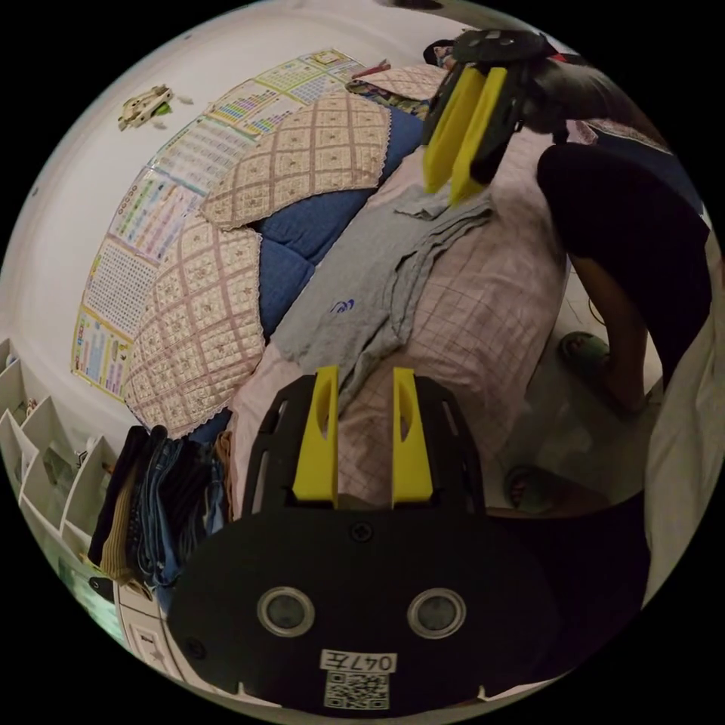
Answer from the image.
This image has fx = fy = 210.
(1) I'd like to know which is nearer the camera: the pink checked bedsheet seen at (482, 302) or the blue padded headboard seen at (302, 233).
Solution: the pink checked bedsheet
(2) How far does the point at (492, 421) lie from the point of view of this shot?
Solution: 12.4 inches
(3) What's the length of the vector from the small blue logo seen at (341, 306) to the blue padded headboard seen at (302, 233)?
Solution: 27.2 inches
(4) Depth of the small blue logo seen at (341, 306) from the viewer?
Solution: 19.4 inches
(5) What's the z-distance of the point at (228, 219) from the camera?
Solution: 31.2 inches
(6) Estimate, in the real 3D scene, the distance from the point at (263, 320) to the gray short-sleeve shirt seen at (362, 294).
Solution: 25.7 inches
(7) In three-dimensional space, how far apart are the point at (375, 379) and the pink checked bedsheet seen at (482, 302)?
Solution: 7.5 inches
